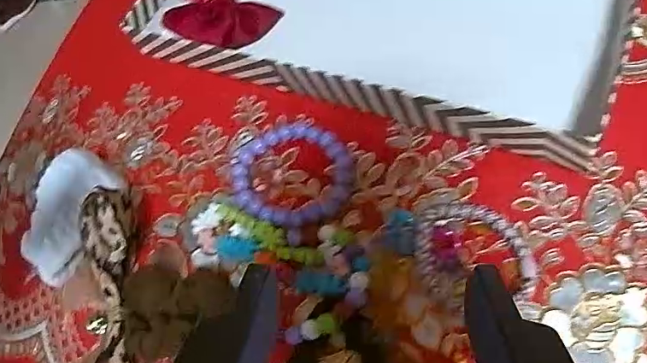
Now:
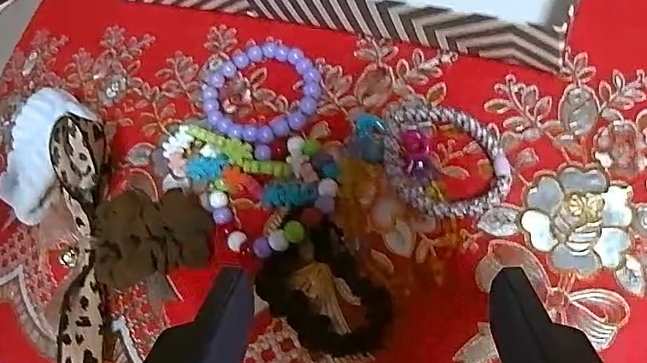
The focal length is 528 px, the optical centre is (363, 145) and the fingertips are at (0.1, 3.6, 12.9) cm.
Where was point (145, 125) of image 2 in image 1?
[173, 194]
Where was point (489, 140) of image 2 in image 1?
[517, 240]
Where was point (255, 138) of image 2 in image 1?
[286, 223]
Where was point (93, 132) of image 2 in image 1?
[121, 203]
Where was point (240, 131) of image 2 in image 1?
[271, 213]
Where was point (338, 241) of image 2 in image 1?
[368, 332]
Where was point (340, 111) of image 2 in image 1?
[372, 200]
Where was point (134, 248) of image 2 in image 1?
[164, 324]
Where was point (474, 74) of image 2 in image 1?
[504, 169]
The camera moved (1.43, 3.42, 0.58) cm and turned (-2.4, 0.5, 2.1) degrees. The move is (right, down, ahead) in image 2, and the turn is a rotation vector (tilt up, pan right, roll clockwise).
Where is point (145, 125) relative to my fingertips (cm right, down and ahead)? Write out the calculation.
Match in image 1: (173, 194)
Lens distortion: too large to triangulate
Estimated depth ~ 30.5 cm
Right of the camera ~ -13.4 cm
Down from the camera ~ -1.3 cm
From the fingertips = (right, down, depth) - fingertips = (-13.4, -1.3, 30.5) - (0.1, 3.6, 12.9) = (-13.5, -4.9, 17.6) cm
Would the fingertips close on that exact spot? no
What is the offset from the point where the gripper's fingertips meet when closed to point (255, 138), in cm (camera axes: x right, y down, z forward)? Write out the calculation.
Match in image 1: (286, 223)
Lens distortion: small
With the camera's turn undone = (286, 223) rotated by (2.4, -0.5, -2.1) degrees = (284, 203)
Parallax in y = 203 - 138 = 65 px
Pixels from centre = 203 - 145 = 58 px
Depth = (focal length * move down - pixels from centre * move ahead) / parallax = (528 * 3.42 - 58 * 0.58) / 65 = (1805.76 - 33.64) / 65 = 1772.12 / 65 = 27.3 cm
Right of the camera = (x - centre x) * depth / focal length = (255 - 363) * 27.3 / 528 = -5.6 cm
Down from the camera = (y - centre y) * depth / focal length = (138 - 145) * 27.3 / 528 = -0.4 cm
From the fingertips = (right, down, depth) - fingertips = (-5.6, -0.4, 27.3) - (0.1, 3.6, 12.9) = (-5.7, -4.0, 14.4) cm
Would the fingertips close on that exact spot? no
